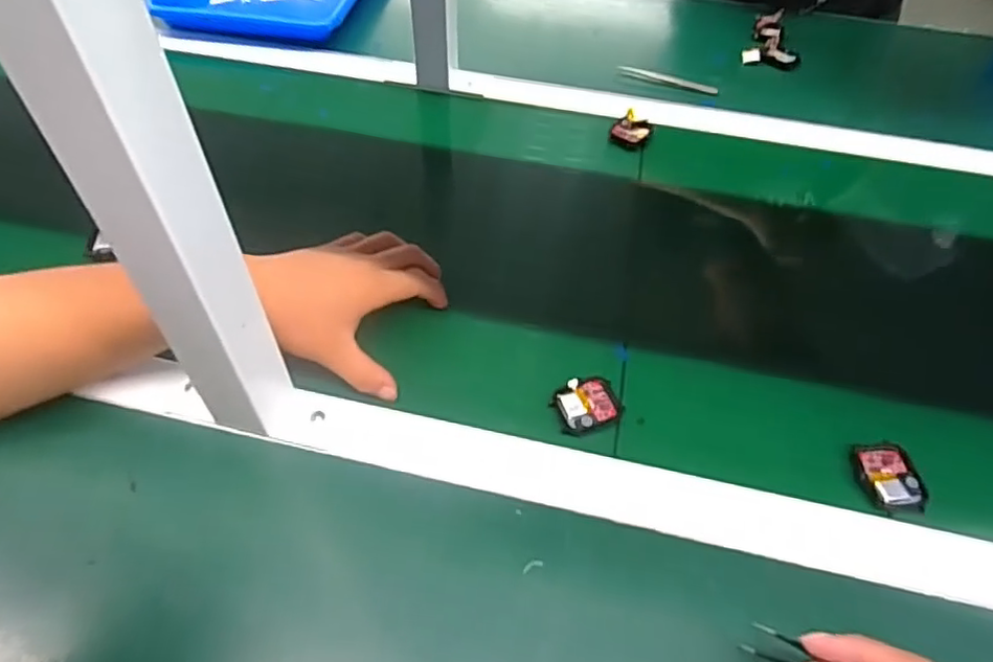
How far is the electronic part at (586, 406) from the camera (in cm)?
45.5
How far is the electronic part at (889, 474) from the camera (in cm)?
42.5
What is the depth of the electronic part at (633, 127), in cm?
67.6
